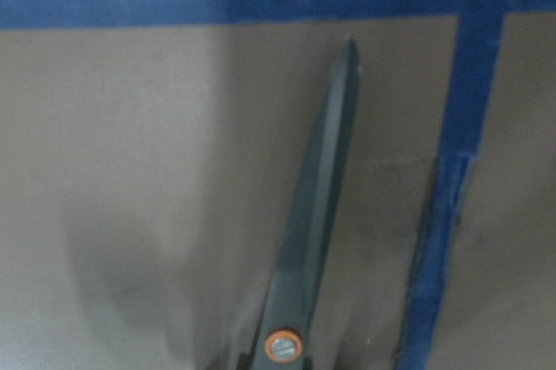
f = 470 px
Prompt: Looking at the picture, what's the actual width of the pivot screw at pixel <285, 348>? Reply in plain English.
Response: Somewhere near 0.010 m.

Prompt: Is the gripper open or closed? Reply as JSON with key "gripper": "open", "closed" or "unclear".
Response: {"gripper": "unclear"}

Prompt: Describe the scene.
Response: A pair of scissors with its blades closed points upward over a plain greyish surface, with a round pivot near the bottom edge. Strips of blue tape run along the top and down the right side. The picture is a little blurry, with soft shadows on the surface.

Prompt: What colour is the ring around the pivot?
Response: Orange

